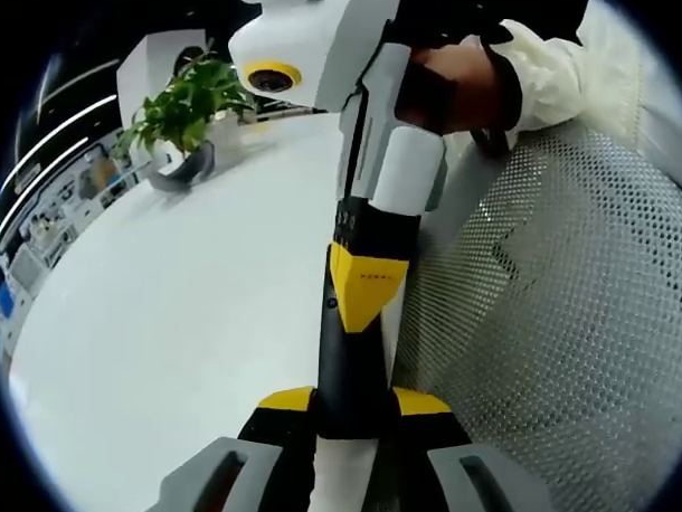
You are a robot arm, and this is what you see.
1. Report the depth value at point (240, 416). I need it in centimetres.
11.0 cm
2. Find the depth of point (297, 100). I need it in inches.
4.5 in
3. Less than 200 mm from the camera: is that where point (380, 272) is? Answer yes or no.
Yes
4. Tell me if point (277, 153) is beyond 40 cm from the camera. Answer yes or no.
Yes
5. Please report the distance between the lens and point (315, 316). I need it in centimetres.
16.6 cm
